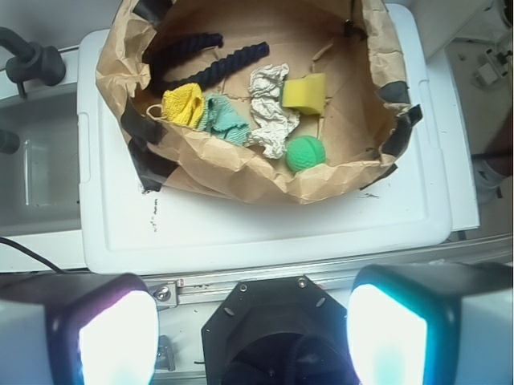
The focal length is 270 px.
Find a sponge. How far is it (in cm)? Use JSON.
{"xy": [303, 94], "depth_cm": 25.9}
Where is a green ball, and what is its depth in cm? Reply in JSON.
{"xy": [306, 150], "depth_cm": 25.4}
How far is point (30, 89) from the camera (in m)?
0.330
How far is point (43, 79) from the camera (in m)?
0.316
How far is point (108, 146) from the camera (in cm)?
29.5
